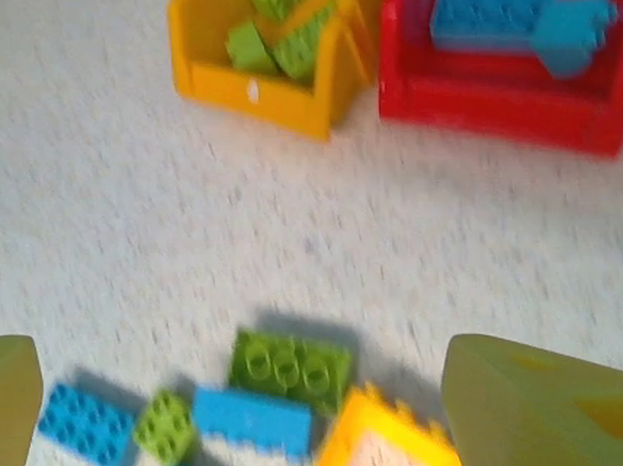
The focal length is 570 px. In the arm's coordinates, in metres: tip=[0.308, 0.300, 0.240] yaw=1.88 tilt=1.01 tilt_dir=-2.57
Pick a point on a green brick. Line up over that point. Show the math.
Green brick: pixel (291, 366)
Going straight down, the gripper lands at: (407, 423)
Error right in the picture ≈ -0.058 m
Error up in the picture ≈ 0.030 m
Picture right, in the arm's axes = (cos(yaw), sin(yaw)) = (cos(1.88), sin(1.88)) = (-0.304, 0.953)
Picture up, in the arm's axes = (-sin(yaw), cos(yaw)) = (-0.953, -0.304)
Move = error right · picture right + error up · picture up = -0.058 · (-0.304, 0.953) + 0.030 · (-0.953, -0.304) = (-0.011, -0.064) m
Goal = tip + move = (0.308, 0.300) + (-0.011, -0.064) = (0.297, 0.236) m
Distance to move = √((-0.011)² + (-0.064)²) = 0.065 m
Already lined up (within 0.02 m)? 0.065 ≥ 0.02, so no
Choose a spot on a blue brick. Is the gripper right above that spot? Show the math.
Blue brick: pixel (251, 420)
Going straight down, the gripper lands at: (407, 423)
Error right in the picture ≈ -0.076 m
Error up in the picture ≈ 0.003 m
Picture right, in the arm's axes = (cos(yaw), sin(yaw)) = (cos(1.88), sin(1.88)) = (-0.304, 0.953)
Picture up, in the arm's axes = (-sin(yaw), cos(yaw)) = (-0.953, -0.304)
Move = error right · picture right + error up · picture up = -0.076 · (-0.304, 0.953) + 0.003 · (-0.953, -0.304) = (0.020, -0.073) m
Goal = tip + move = (0.308, 0.300) + (0.020, -0.073) = (0.328, 0.227) m
Distance to move = √(0.020² + (-0.073)²) = 0.076 m
Lined up (within 0.02 m)? 0.076 ≥ 0.02, so no
